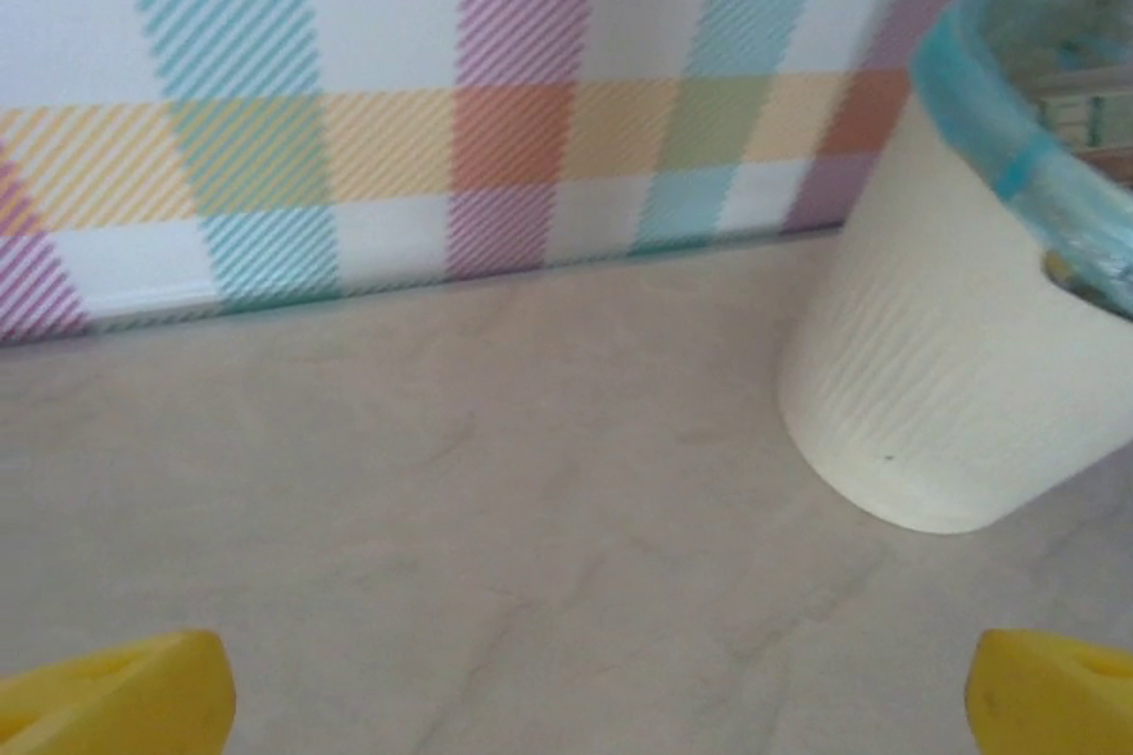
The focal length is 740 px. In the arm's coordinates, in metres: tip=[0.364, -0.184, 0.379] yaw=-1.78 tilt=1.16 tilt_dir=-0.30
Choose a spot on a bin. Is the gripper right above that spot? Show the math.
Bin: at (946, 370)
Going straight down, the gripper lands: below the image
Error right in the image ≈ 0.253 m
Error up in the image ≈ 0.254 m
Image right, in the arm's axes = (cos(yaw), sin(yaw)) = (cos(-1.78), sin(-1.78)) = (-0.208, -0.978)
Image up, in the arm's axes = (-sin(yaw), cos(yaw)) = (0.978, -0.208)
Move = error right * image right + error up * image up = 0.253 * (-0.208, -0.978) + 0.254 * (0.978, -0.208) = (0.196, -0.300) m
Goal = tip + move = (0.364, -0.184) + (0.196, -0.300) = (0.560, -0.484) m
Length of the move = sqrt(0.196^2 + (-0.300)^2) = 0.358 m
Lined up (within 0.02 m)? 0.358 >= 0.02, so no
